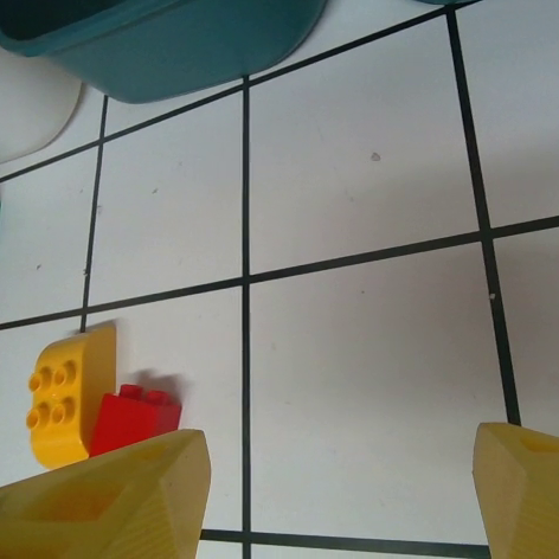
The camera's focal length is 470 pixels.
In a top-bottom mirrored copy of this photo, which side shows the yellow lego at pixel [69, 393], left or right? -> left
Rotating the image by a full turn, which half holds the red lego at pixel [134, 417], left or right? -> left
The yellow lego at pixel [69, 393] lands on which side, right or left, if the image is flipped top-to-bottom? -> left
